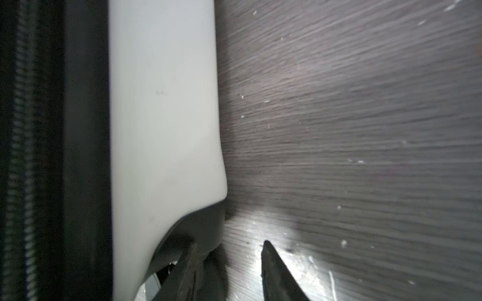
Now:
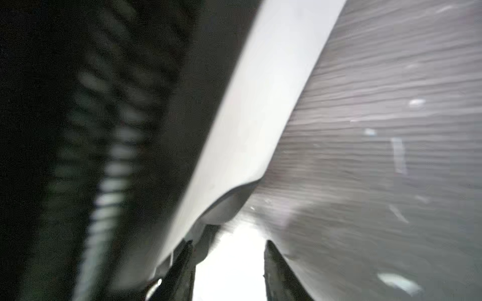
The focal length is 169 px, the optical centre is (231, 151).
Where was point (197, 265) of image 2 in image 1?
moved
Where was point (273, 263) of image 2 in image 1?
on the gripper
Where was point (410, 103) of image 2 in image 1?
[340, 244]
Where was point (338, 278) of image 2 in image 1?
out of view
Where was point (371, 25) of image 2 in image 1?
[306, 160]
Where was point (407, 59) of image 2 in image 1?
[335, 201]
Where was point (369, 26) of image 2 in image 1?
[304, 160]
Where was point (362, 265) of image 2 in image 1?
out of view
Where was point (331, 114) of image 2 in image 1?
[280, 234]
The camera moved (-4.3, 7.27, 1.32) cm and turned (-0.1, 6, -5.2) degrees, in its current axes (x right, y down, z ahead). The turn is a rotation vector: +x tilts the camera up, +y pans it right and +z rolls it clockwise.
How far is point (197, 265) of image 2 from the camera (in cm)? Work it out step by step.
In image 1: it moved, so can't triangulate
Depth: about 7.2 cm
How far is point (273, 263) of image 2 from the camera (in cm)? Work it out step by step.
In image 1: it moves with the camera, so can't triangulate
Depth: about 7.6 cm
